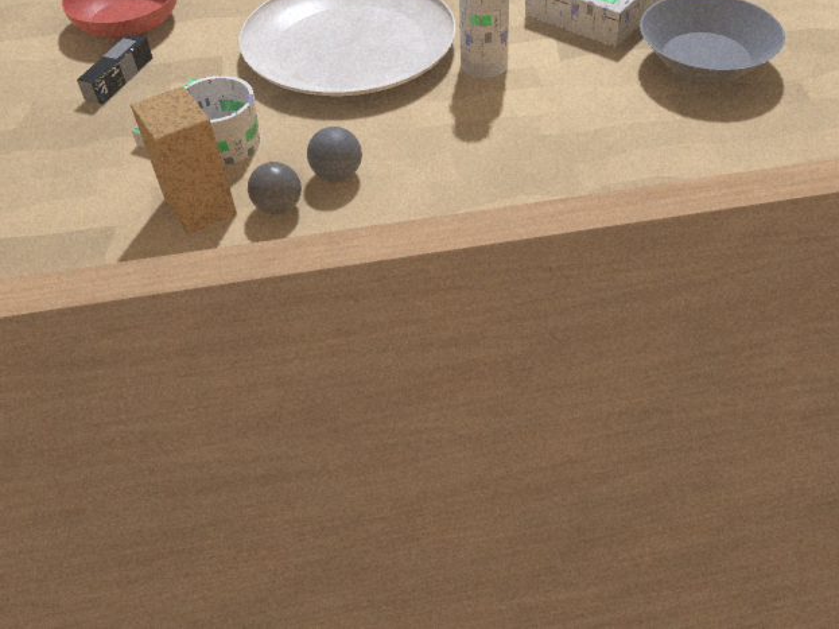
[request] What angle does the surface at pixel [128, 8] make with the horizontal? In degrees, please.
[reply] 0
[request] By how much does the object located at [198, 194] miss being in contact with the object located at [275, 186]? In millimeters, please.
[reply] 12
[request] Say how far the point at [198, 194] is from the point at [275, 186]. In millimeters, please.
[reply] 56
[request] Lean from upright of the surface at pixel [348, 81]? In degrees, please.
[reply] 89
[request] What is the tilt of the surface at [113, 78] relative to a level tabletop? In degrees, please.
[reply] 89
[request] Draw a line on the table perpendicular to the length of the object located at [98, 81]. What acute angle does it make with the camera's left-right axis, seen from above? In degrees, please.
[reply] 25
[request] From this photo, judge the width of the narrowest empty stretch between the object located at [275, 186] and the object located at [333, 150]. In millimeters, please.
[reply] 15
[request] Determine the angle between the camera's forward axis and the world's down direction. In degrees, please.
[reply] 41
